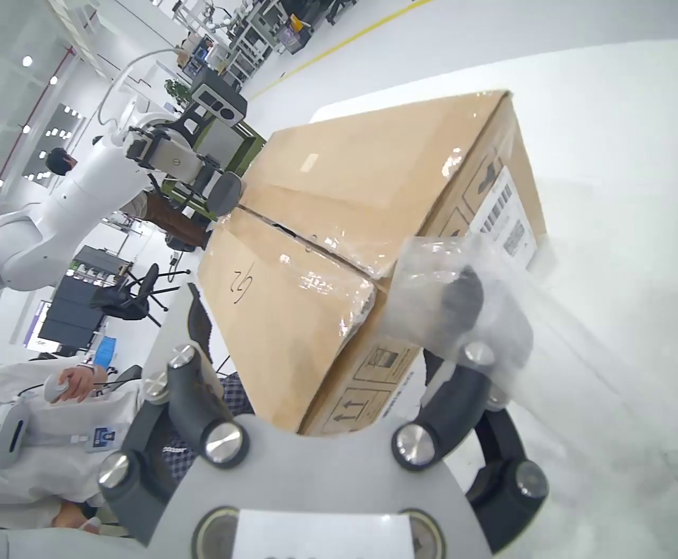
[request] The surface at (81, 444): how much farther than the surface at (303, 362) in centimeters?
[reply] Something like 50.0 centimetres.
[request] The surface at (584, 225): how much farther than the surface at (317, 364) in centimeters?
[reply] Something like 6.1 centimetres.
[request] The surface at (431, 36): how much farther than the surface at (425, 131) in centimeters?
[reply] Something like 144.2 centimetres.
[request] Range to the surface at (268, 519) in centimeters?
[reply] I'd estimate 4.7 centimetres.
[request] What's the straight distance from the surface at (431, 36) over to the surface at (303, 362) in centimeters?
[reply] Approximately 231.6 centimetres.
